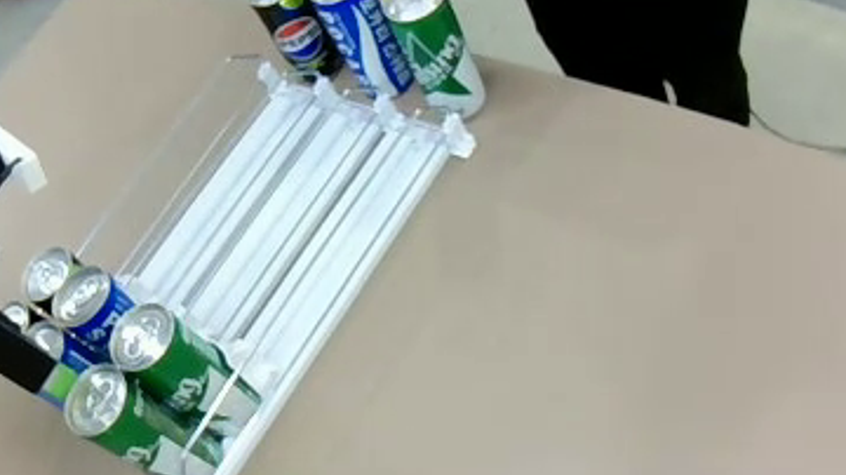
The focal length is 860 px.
How far should the jaws open to grab the green can at x=179, y=365 (cm)? Just the number. 5.3
Depth estimate for the blue can at x=346, y=1, please. Answer in cm. Just the number. 69.0
How much is the distance from the green can at x=179, y=365 to the blue can at x=346, y=1 (cm)? Just the number. 32.9
